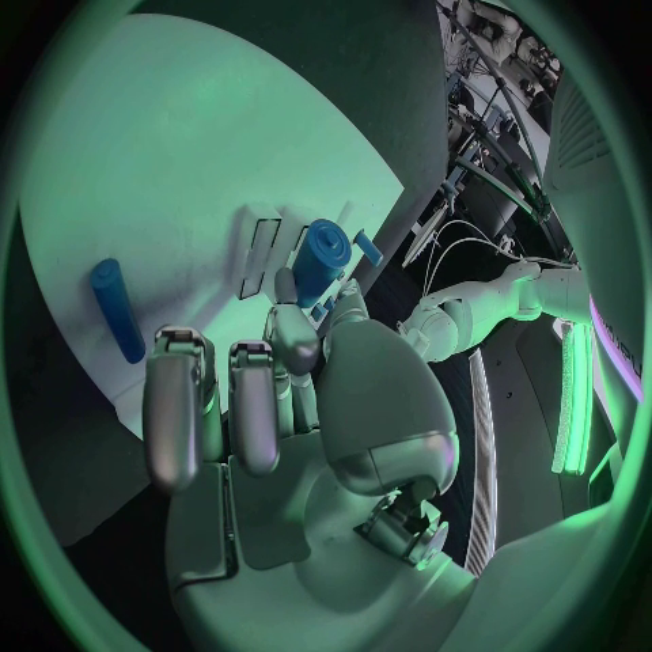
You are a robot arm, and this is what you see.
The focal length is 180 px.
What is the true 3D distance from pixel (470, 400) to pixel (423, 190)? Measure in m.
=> 2.374 m
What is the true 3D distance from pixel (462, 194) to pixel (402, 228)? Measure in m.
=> 1.042 m
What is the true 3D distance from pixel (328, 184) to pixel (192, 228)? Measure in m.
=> 0.108 m
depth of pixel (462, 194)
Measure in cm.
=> 94.1 cm
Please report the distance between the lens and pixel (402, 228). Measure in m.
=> 0.477 m
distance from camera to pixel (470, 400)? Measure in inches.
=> 69.3 in
